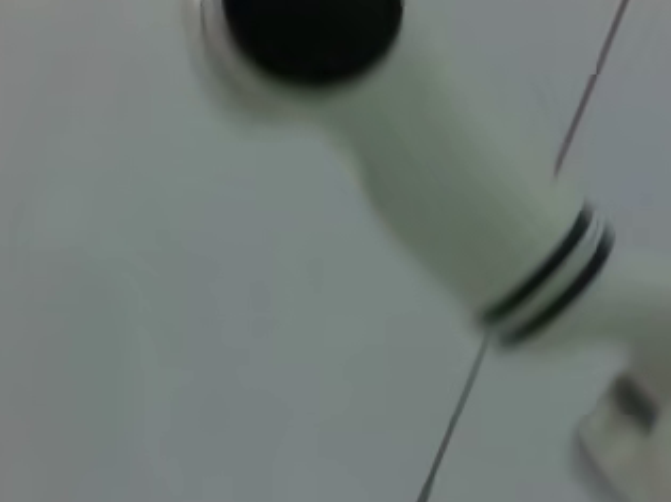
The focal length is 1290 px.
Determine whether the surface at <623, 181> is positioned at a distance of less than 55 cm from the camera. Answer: No
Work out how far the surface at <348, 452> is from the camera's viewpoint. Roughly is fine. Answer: Looks like 73 cm.
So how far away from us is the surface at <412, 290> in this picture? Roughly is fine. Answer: About 73 cm from the camera.
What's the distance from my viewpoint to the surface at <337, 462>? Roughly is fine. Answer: Its depth is about 73 cm.
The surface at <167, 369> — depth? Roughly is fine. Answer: Around 72 cm.
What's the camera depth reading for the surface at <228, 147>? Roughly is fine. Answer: That's 72 cm.
